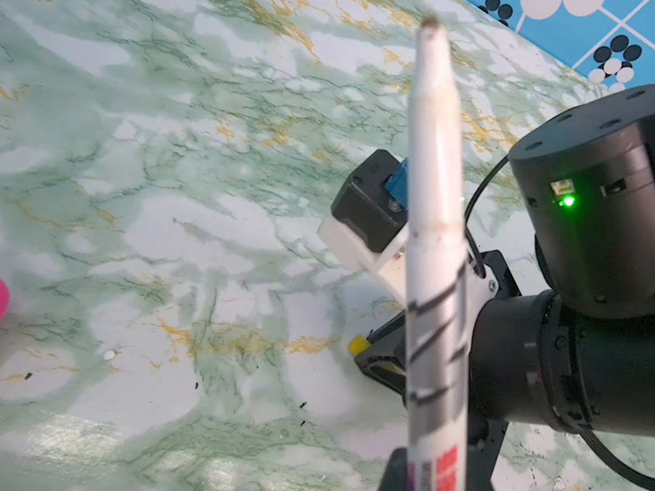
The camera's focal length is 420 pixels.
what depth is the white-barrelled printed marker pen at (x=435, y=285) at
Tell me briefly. It's 6.0 cm away.
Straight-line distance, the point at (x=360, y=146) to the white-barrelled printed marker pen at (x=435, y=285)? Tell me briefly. Approximately 31.6 cm.
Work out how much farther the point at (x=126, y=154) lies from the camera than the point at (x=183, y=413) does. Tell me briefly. About 5.5 cm.
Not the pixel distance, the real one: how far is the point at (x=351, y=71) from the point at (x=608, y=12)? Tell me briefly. Around 38.8 cm.
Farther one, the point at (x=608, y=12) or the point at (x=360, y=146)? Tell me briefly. The point at (x=608, y=12) is the farther one.
